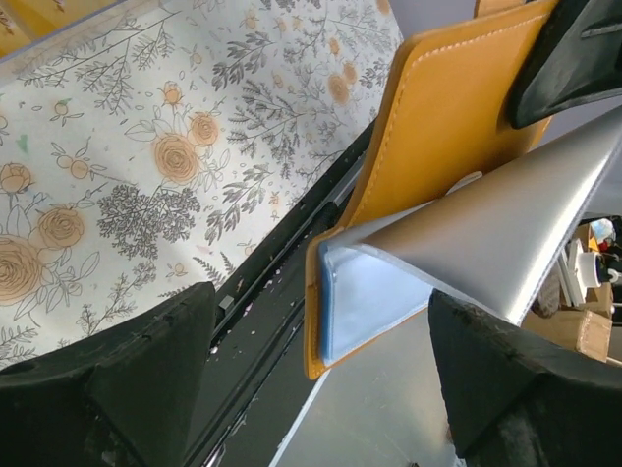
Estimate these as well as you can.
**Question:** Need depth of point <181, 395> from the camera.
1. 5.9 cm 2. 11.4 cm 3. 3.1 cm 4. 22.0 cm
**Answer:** 2

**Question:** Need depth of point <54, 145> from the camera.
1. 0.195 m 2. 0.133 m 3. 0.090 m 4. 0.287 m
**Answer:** 4

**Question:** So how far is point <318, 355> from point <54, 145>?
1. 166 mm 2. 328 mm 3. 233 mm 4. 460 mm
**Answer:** 3

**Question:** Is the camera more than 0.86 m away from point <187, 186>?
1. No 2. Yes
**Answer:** 1

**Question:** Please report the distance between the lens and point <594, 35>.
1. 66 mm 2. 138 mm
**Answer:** 2

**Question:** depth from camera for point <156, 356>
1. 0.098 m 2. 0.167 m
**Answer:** 1

